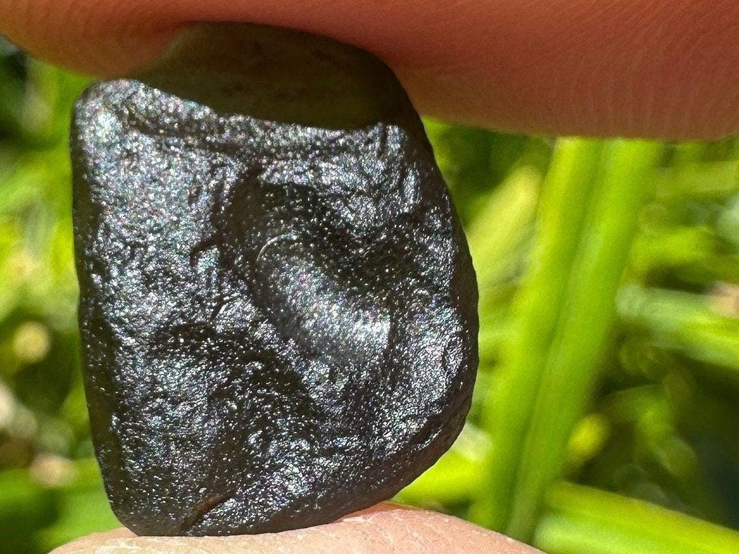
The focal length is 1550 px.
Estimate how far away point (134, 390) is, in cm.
5.3
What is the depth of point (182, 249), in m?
0.053
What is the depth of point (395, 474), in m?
0.054
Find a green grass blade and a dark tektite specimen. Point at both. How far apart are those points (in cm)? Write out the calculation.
Green grass blade: at (560, 322), depth ≈ 6.7 cm
Dark tektite specimen: at (267, 285), depth ≈ 5.4 cm
Difference in the image plane ≈ 1.3 cm
Depth difference = 6.7 - 5.4 = 1.3 cm
Distance = √(difference in the image plane² + depth difference²) = √(1.3² + 1.3²) = 1.8 cm
